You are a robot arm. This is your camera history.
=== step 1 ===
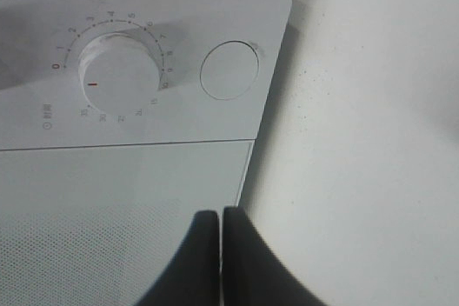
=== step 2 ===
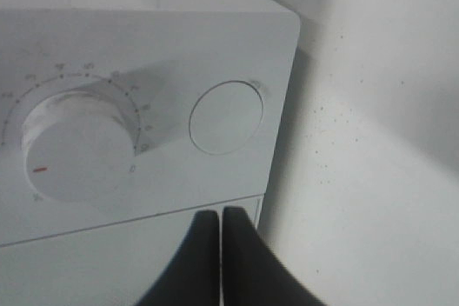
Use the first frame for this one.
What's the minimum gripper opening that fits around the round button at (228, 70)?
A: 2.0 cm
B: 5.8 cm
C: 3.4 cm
C
